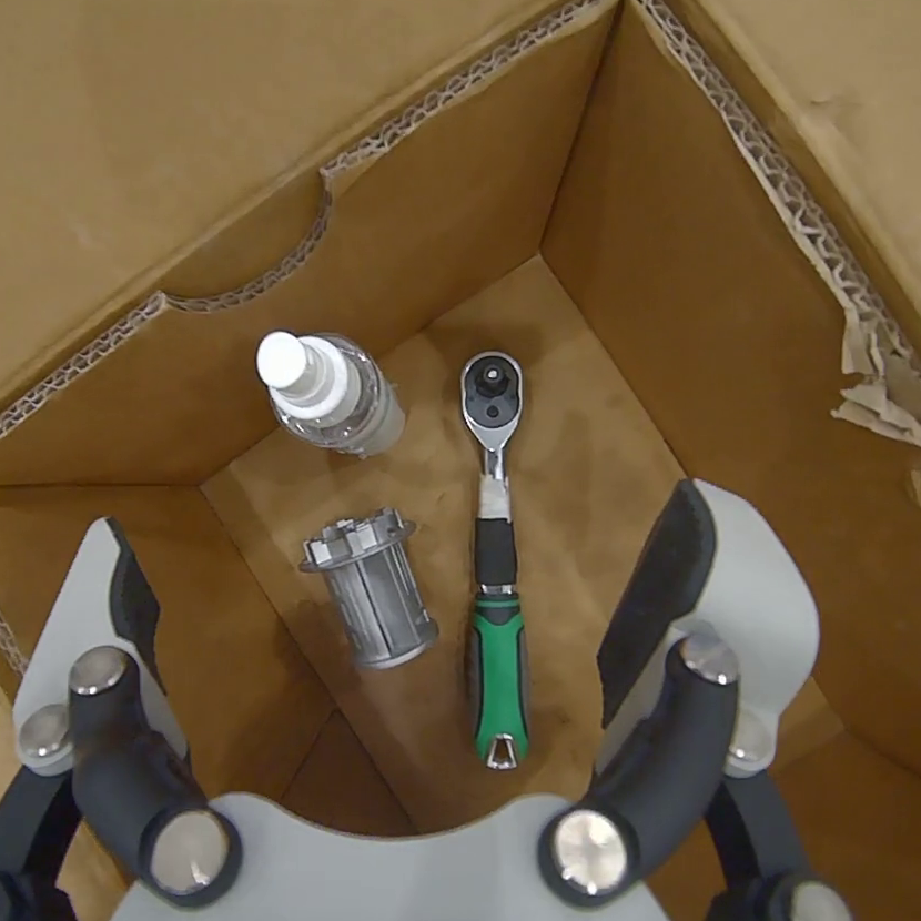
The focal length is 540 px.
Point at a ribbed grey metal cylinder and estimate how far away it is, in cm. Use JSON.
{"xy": [375, 600], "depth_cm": 23.5}
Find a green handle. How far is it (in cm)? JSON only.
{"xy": [492, 567], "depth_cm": 26.2}
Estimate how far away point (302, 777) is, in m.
0.228
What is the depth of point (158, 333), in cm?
14.7
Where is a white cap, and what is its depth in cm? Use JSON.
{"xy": [329, 398], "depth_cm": 16.8}
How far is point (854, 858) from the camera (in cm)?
21.4
